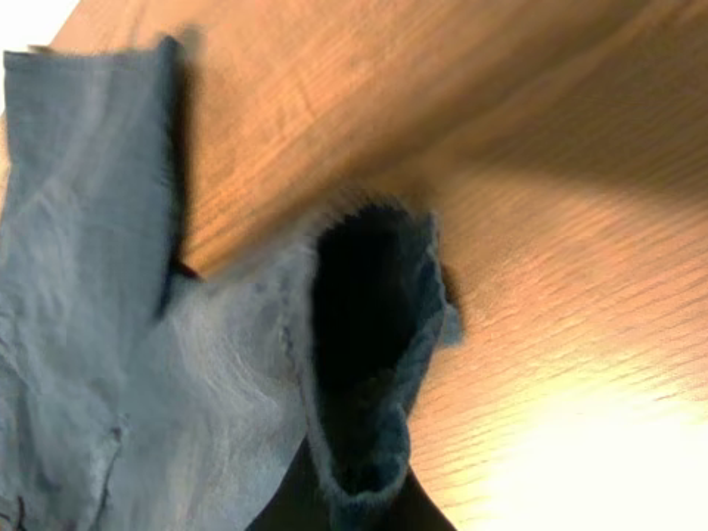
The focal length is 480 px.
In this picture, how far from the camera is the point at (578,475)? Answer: 8.6 inches
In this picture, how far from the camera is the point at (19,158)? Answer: 17.9 inches
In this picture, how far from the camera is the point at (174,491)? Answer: 14.1 inches
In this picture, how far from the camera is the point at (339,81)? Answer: 11.4 inches
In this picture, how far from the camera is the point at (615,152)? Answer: 8.4 inches
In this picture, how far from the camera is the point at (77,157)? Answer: 16.2 inches
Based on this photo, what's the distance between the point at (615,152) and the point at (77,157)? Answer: 16.2 inches
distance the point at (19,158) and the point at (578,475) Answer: 20.7 inches
